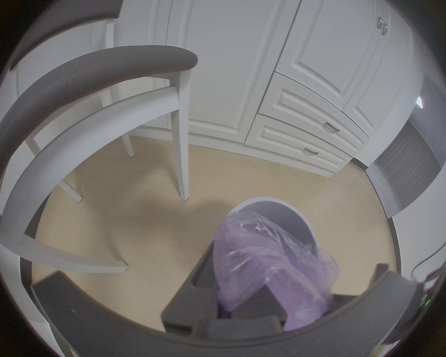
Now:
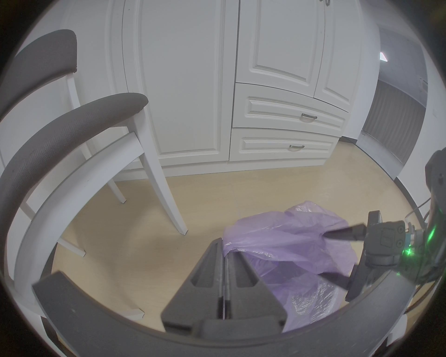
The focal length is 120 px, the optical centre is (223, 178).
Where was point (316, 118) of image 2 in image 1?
[337, 131]
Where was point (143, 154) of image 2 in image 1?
[177, 110]
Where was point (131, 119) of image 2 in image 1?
[178, 73]
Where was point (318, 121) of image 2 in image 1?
[339, 135]
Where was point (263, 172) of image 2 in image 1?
[272, 164]
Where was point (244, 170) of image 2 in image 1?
[254, 157]
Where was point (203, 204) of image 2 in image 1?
[209, 177]
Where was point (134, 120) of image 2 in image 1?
[180, 76]
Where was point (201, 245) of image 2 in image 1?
[198, 214]
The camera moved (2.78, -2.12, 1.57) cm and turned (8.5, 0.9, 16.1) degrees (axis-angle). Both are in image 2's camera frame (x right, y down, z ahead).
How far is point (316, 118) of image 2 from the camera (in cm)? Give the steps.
Same point in image 1: (337, 131)
Lens distortion: too large to triangulate
Depth by eye: about 48.6 cm
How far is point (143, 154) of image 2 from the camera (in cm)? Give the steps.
Same point in image 1: (177, 110)
Lens distortion: too large to triangulate
Depth by eye: about 18.0 cm
